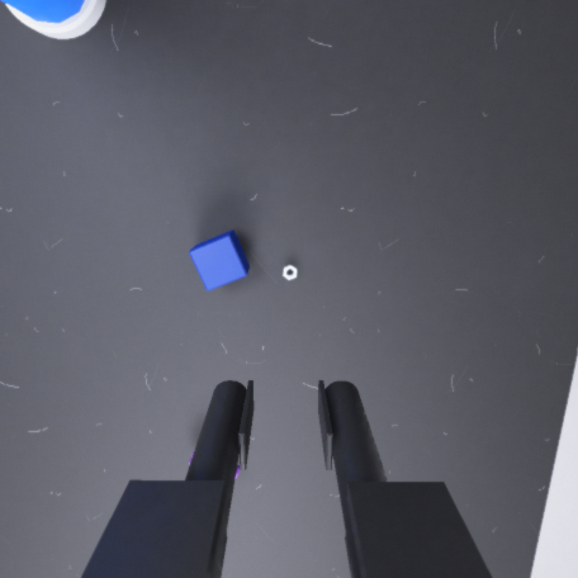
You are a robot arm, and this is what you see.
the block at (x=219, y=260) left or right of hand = Left.
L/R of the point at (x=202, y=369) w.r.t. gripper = Left.
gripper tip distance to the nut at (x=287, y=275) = 29.8 cm.
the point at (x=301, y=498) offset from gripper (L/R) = Right: 2.0 cm.
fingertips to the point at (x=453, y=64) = 38.4 cm.
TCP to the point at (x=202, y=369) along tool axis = 30.3 cm.
